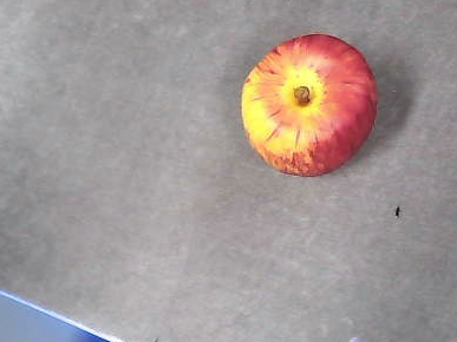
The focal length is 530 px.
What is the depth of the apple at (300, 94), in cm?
27.7
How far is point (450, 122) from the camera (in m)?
0.302
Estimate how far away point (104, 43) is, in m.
0.400
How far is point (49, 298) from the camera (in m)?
0.365
